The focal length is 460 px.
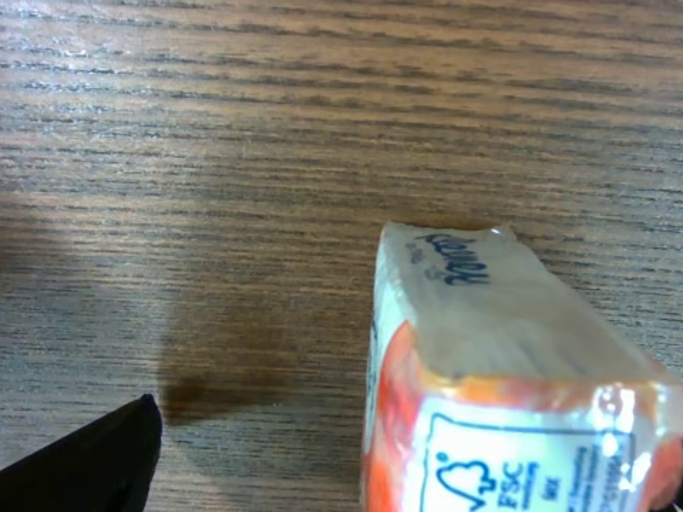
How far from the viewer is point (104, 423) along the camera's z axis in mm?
83

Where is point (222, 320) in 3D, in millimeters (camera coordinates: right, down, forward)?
(-24, 13, 96)

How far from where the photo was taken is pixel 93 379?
0.339 ft

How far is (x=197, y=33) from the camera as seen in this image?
0.262 feet

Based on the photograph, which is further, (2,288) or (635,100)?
(2,288)

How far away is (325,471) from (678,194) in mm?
94

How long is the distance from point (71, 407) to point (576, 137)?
0.118 meters

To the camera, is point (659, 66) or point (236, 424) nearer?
point (659, 66)

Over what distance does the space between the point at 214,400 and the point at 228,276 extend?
2.9 centimetres

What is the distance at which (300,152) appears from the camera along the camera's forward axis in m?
0.085

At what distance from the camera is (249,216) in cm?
8.9

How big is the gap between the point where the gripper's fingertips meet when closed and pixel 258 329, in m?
0.032

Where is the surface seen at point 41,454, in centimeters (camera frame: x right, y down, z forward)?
(-4.4, 2.9, 7.2)

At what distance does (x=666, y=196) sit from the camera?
8.1 cm

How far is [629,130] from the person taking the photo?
78mm

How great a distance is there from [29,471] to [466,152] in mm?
83

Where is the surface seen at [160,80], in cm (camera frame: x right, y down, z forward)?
(-3.1, -3.1, 8.3)

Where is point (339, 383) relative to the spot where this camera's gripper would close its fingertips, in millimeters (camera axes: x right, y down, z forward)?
(-8, -7, 4)

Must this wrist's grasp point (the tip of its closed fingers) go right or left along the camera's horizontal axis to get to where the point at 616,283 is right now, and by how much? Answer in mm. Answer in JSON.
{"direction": "right", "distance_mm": 47}

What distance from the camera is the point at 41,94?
0.085m

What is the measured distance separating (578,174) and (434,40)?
35mm

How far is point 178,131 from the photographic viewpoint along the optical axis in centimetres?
8.5

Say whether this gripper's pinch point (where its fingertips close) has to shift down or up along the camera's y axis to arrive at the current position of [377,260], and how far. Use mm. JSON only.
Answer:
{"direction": "up", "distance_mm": 34}

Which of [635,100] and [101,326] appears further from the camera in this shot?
[101,326]
